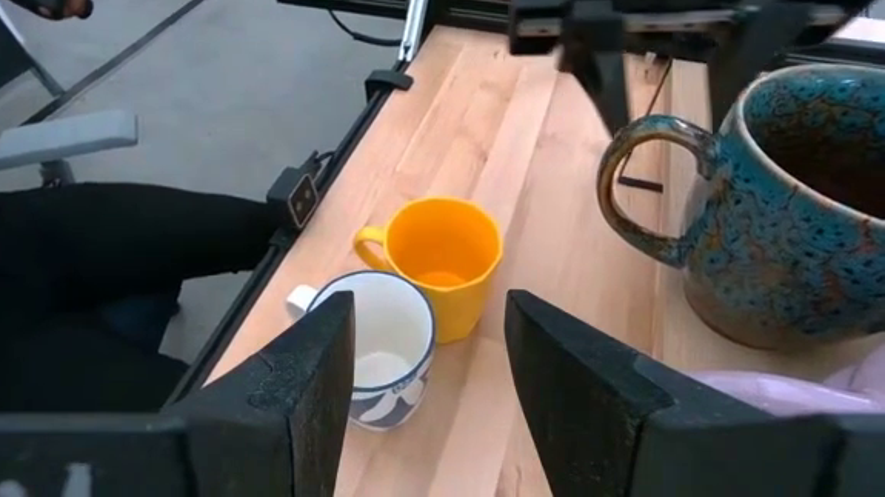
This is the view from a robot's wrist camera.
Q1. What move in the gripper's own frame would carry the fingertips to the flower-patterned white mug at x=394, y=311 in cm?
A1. 0.7 cm to the left, 11.4 cm down and 19.1 cm forward.

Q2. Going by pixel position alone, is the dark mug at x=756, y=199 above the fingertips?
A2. Yes.

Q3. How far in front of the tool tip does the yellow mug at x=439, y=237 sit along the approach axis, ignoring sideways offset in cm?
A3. Approximately 29.1 cm.

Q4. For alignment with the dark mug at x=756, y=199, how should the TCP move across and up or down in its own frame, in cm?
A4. It's 18.0 cm to the right and 2.2 cm down in the gripper's frame.

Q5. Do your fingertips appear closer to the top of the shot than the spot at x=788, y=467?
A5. Yes.

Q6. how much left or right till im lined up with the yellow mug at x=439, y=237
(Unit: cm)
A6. About 3.1 cm to the right.

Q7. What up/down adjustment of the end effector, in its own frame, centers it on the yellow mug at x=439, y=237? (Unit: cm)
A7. Go 10.2 cm down.

